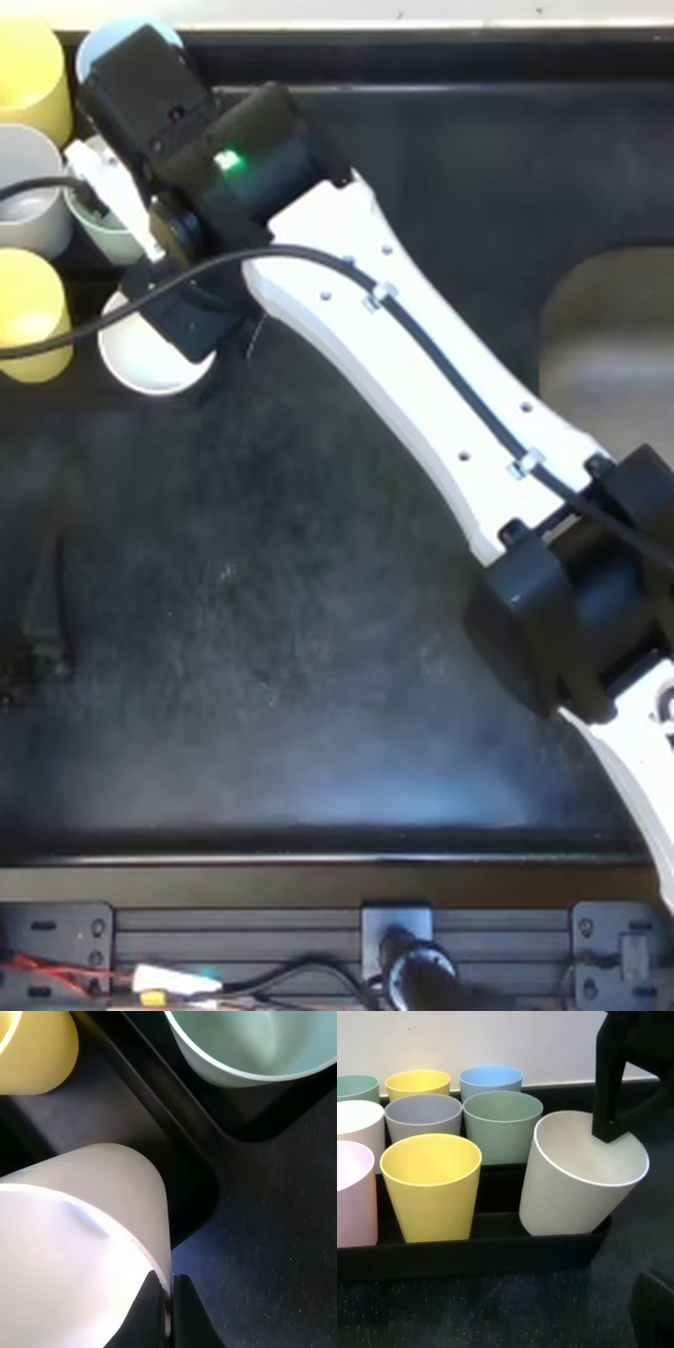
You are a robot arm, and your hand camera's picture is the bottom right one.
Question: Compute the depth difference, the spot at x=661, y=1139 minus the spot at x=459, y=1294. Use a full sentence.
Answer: The spot at x=661, y=1139 is farther from the camera than the spot at x=459, y=1294 by 22.4 cm.

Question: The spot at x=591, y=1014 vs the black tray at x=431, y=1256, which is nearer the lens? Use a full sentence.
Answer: For the spot at x=591, y=1014 versus the black tray at x=431, y=1256, closer to the camera is the black tray at x=431, y=1256.

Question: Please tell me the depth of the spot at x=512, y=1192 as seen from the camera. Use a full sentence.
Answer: The distance between the camera and the spot at x=512, y=1192 comes out to 33.1 cm.

